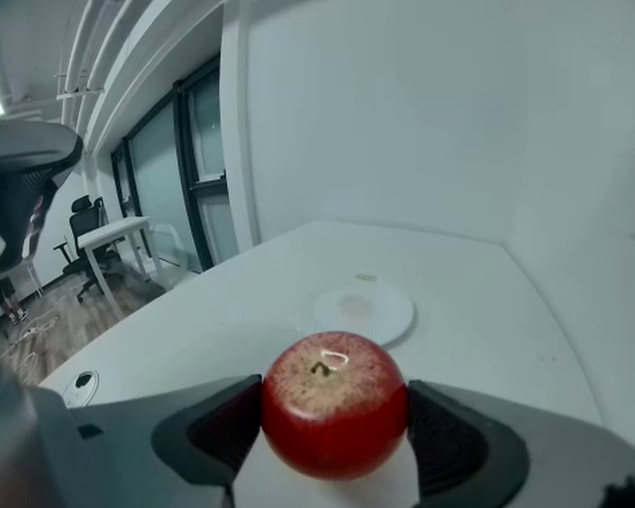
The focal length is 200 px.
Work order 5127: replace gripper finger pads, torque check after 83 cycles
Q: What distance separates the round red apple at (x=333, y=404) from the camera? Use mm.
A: 58 mm
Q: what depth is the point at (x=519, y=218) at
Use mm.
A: 343 mm
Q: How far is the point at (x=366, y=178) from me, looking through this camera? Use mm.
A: 584 mm
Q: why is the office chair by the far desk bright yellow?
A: it's not yellow, it's black
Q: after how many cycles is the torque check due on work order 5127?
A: The torque check is due after 83 cycles.
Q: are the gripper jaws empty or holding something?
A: holding something
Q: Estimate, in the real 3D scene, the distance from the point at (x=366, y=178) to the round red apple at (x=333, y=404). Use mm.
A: 612 mm
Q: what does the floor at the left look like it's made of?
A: wood or wood-look planks
